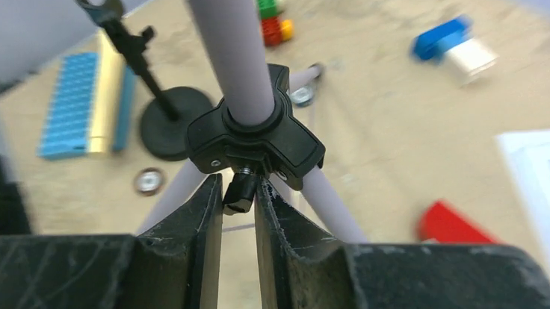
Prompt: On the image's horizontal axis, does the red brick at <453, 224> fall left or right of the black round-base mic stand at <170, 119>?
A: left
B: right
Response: B

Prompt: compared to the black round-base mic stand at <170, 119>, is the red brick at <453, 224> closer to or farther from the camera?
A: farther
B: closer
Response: B

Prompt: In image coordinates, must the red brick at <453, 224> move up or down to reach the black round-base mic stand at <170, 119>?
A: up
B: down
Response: A

